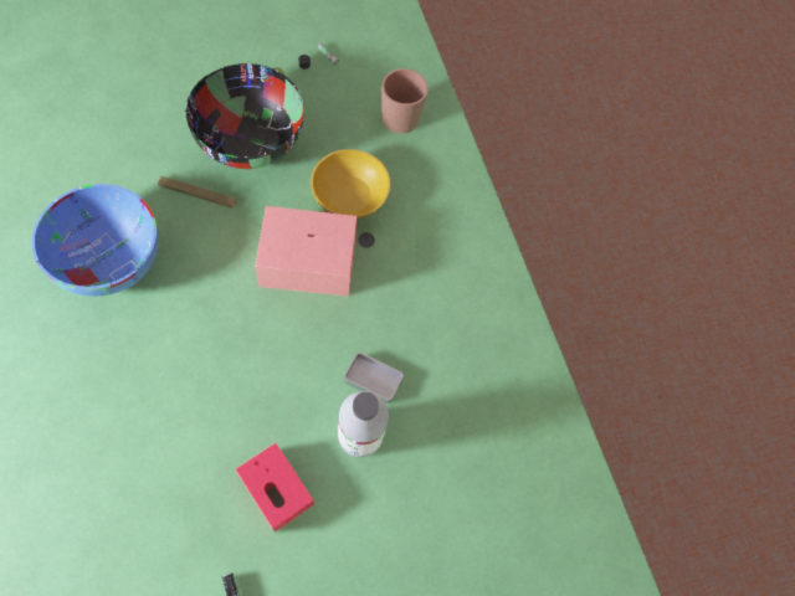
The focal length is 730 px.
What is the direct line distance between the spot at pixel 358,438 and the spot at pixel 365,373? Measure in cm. Approx. 15.1 cm.
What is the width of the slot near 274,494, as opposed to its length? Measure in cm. Approx. 1.5 cm.
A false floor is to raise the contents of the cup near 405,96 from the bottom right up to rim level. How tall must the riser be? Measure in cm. Approx. 7.2 cm.
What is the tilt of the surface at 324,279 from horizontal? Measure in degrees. Approx. 89 degrees.
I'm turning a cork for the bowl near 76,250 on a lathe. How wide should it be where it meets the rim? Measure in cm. Approx. 15.1 cm.
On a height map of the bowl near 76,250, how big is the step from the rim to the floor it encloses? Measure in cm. Approx. 7.1 cm.
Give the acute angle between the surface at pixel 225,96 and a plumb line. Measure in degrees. Approx. 33 degrees.
